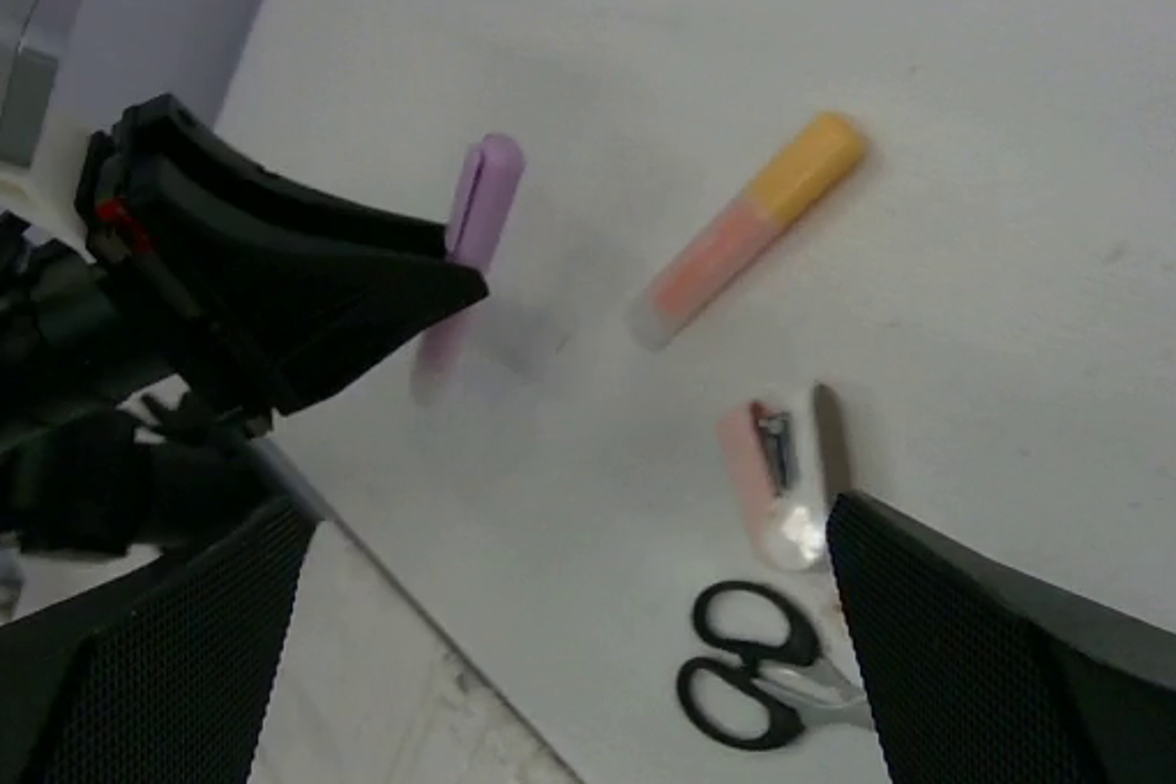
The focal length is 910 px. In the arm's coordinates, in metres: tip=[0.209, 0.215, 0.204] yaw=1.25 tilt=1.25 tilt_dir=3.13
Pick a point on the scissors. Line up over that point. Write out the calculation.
Scissors: at (741, 667)
Where the gripper would land: (985, 546)
Error right in the picture ~ -0.090 m
Error up in the picture ~ -0.039 m
Picture right, in the arm's axes = (cos(yaw), sin(yaw)) = (cos(1.25), sin(1.25)) = (0.315, 0.949)
Picture up, in the arm's axes = (-sin(yaw), cos(yaw)) = (-0.949, 0.315)
Move = error right * picture right + error up * picture up = -0.090 * (0.315, 0.949) + (-0.039) * (-0.949, 0.315) = (0.009, -0.098) m
Target = tip + move = (0.209, 0.215) + (0.009, -0.098) = (0.218, 0.117) m
Distance to move = sqrt(0.009**2 + (-0.098)**2) = 0.098 m
Already lined up (within 0.02 m)? 0.098 >= 0.02, so no
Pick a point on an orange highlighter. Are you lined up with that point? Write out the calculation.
Orange highlighter: at (752, 227)
Where the gripper would land: (985, 546)
Error right in the picture ~ -0.067 m
Error up in the picture ~ 0.123 m
Picture right, in the arm's axes = (cos(yaw), sin(yaw)) = (cos(1.25), sin(1.25)) = (0.315, 0.949)
Picture up, in the arm's axes = (-sin(yaw), cos(yaw)) = (-0.949, 0.315)
Move = error right * picture right + error up * picture up = -0.067 * (0.315, 0.949) + 0.123 * (-0.949, 0.315) = (-0.138, -0.025) m
Target = tip + move = (0.209, 0.215) + (-0.138, -0.025) = (0.071, 0.190) m
Distance to move = sqrt((-0.138)**2 + (-0.025)**2) = 0.140 m
Lined up (within 0.02 m)? 0.140 >= 0.02, so no
